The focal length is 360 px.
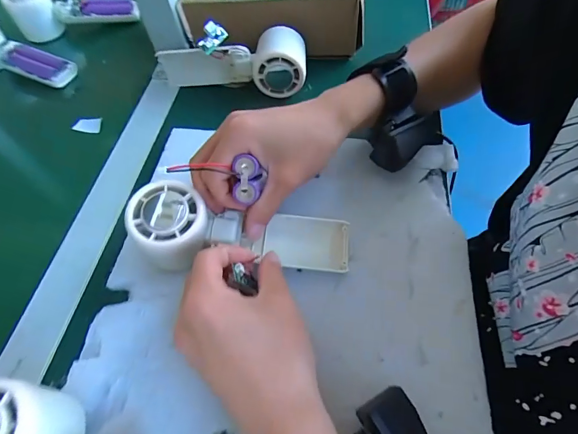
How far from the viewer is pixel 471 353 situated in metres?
0.24

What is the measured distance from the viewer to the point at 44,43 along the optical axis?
1.727ft

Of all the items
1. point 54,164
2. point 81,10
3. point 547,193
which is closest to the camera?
point 547,193

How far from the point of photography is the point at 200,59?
0.41 m

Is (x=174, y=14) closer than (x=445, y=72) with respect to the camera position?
No

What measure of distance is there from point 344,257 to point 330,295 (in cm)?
3.0

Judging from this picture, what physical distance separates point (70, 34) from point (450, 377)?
0.64 metres

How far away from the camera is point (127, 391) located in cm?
24.5

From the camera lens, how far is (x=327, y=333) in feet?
0.85

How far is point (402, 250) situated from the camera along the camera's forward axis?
28.7cm

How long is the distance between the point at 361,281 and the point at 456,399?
0.10m

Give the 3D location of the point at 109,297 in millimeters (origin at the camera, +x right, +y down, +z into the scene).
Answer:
(-144, 64, 290)

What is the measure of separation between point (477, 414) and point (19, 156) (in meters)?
0.81

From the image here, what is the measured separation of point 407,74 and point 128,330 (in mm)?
298

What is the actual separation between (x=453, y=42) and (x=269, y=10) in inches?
7.74

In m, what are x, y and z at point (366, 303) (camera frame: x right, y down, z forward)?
(0.058, 0.064, 0.269)

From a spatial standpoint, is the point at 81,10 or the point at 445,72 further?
the point at 81,10

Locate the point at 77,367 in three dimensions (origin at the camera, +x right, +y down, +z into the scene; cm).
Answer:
(-15.0, 10.7, 25.7)

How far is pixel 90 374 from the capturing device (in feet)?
0.83

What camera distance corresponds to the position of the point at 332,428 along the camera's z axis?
179 millimetres

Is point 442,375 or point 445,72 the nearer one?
point 442,375

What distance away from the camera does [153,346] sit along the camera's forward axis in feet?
0.86

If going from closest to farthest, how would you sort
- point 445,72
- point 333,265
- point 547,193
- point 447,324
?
point 547,193 → point 447,324 → point 333,265 → point 445,72
